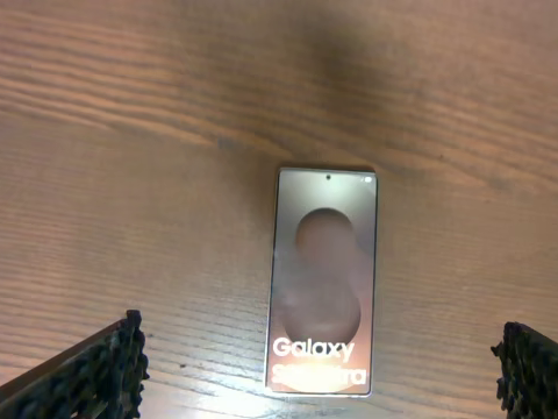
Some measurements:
sideways move needed to align with the phone near (323, 279) in millimetres? Leave out the unit. Positive means right. -6
What's the approach-axis offset to the phone near (323, 279) from the fingertips in millimetres? Leave out the unit. 157
